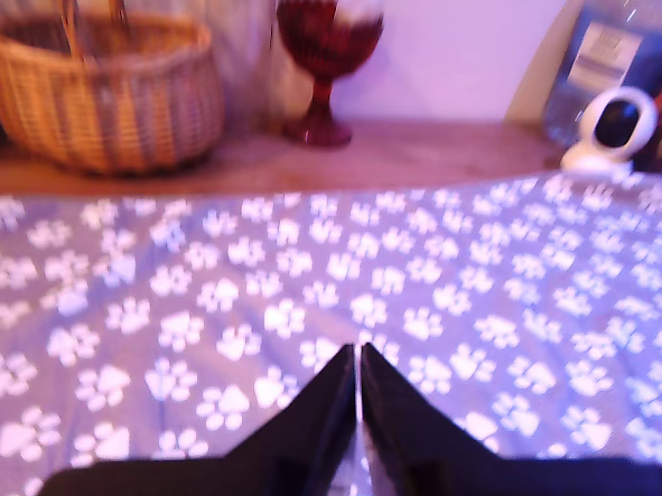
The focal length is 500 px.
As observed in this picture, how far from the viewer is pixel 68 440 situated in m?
0.30

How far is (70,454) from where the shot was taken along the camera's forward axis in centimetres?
29.2

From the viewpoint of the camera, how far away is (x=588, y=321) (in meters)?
0.43

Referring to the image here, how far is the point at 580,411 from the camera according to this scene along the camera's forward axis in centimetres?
35.5

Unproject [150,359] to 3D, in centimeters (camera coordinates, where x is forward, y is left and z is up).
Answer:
(34.8, 12.3, -7.7)

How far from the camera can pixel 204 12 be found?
595mm

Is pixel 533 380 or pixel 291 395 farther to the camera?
pixel 533 380

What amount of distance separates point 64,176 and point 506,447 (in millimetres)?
473

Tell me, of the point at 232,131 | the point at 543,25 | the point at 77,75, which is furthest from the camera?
the point at 543,25

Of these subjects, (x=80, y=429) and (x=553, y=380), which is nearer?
(x=80, y=429)

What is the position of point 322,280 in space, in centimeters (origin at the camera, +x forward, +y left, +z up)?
(43.3, 0.8, -2.8)

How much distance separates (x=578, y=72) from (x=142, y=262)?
24.14 inches

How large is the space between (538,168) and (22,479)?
626mm

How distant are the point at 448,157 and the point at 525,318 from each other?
29.2cm

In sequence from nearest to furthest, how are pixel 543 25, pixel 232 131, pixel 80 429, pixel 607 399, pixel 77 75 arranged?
pixel 80 429
pixel 607 399
pixel 77 75
pixel 232 131
pixel 543 25

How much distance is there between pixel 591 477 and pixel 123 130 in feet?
1.67

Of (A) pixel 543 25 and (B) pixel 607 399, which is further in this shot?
(A) pixel 543 25

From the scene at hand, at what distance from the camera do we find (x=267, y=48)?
24.78 inches

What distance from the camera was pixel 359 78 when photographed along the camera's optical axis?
0.69 m

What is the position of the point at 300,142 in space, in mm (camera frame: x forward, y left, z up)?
(636, 38, 133)

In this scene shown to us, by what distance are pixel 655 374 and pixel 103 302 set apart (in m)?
0.43

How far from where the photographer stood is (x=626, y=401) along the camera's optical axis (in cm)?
36.1

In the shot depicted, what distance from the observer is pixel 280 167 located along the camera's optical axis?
582 mm
